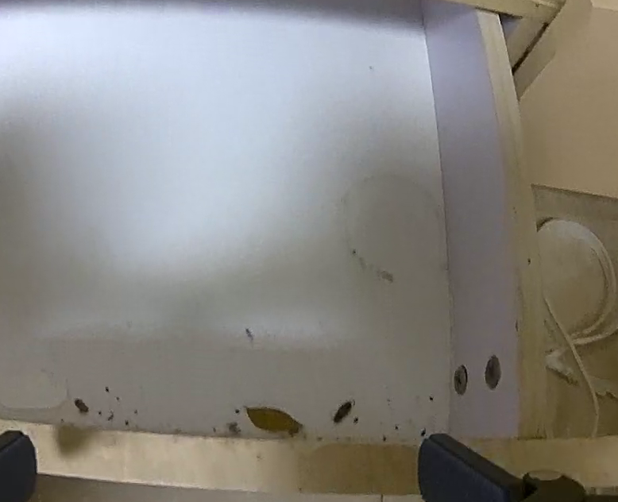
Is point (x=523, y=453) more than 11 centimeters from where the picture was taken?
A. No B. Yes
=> B
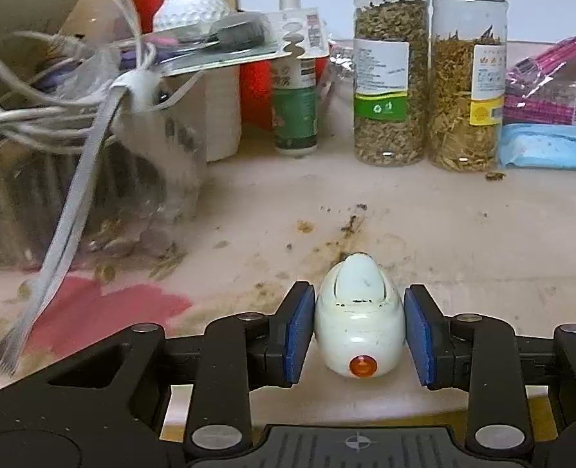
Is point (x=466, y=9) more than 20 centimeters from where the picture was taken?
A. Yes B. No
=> A
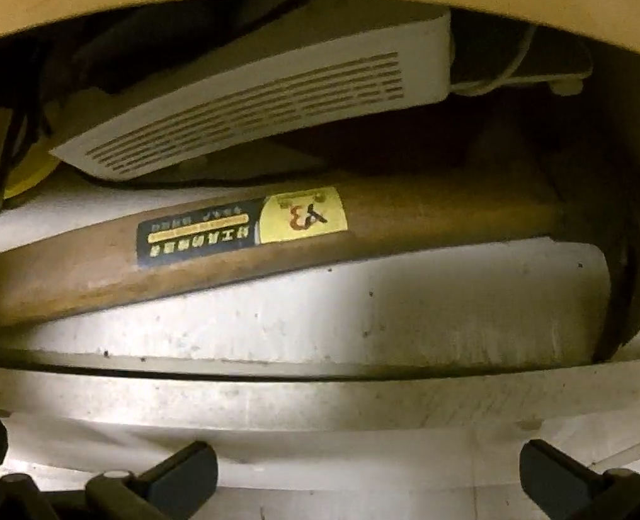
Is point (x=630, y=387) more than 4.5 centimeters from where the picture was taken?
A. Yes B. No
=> A
